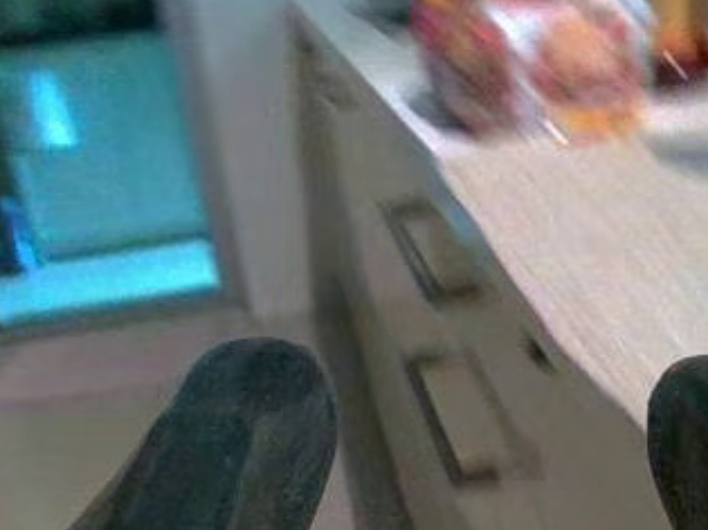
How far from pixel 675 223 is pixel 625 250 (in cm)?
3.3

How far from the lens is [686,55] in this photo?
546 millimetres

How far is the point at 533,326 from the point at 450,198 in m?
0.14

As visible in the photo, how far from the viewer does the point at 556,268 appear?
0.33 m

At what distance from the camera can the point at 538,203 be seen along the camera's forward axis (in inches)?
15.66

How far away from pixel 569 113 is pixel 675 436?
0.41 meters

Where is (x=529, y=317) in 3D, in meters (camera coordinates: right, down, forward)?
(0.060, 0.018, 0.310)

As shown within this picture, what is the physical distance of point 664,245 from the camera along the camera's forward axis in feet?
1.09

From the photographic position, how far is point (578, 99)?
482 mm

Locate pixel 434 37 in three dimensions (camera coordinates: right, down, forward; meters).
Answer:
(0.047, -0.129, 0.524)

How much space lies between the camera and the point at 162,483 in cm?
7.0

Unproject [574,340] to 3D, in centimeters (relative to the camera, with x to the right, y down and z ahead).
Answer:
(6.7, 2.3, 27.2)

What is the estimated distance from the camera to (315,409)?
0.10 meters

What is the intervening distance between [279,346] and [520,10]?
40.9 centimetres

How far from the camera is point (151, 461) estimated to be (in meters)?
0.07

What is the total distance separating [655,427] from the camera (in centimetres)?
10.4
